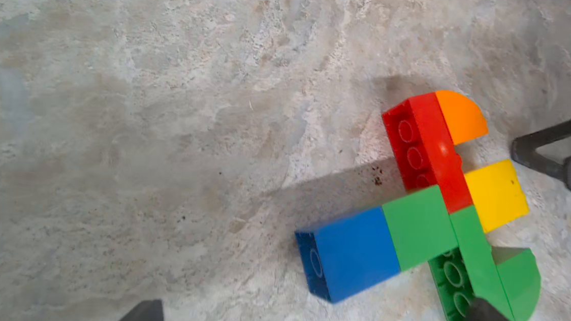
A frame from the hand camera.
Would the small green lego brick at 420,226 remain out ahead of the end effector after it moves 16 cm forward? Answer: No.
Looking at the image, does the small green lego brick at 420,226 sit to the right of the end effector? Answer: Yes.
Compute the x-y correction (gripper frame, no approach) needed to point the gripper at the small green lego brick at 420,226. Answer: Right: 5.5 cm and down: 3.7 cm.
